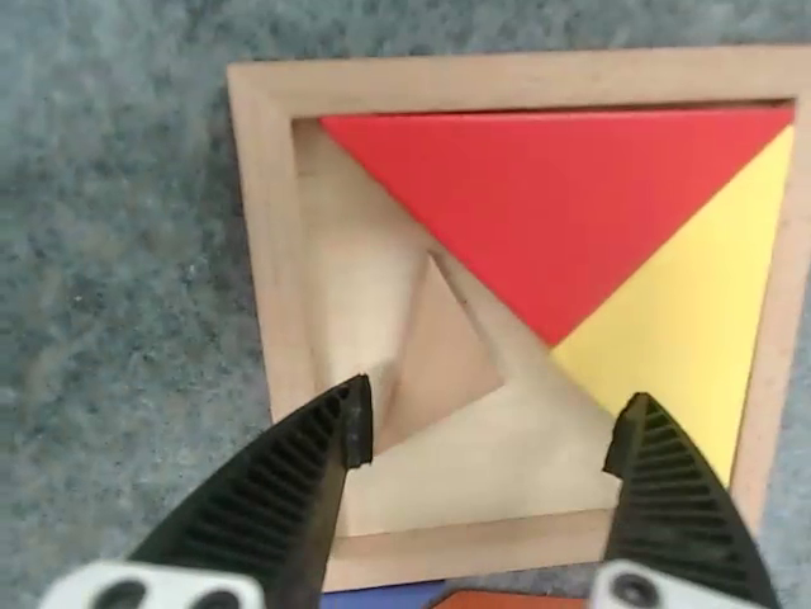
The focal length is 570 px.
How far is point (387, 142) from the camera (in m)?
0.109
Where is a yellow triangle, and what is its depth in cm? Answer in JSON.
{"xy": [672, 336], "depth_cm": 13.0}
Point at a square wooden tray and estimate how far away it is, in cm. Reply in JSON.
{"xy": [322, 221], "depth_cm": 11.9}
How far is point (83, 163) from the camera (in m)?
0.112
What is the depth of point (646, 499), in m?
0.090
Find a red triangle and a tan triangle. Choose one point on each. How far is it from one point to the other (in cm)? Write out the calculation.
Red triangle: pixel (553, 203), depth ≈ 11.7 cm
Tan triangle: pixel (446, 368), depth ≈ 13.0 cm
Gap in the image plane ≈ 4.1 cm
Depth gap = 13.0 - 11.7 = 1.3 cm
Distance = √(gap in the image plane² + depth gap²) = √(4.1² + 1.3²) = 4.3 cm
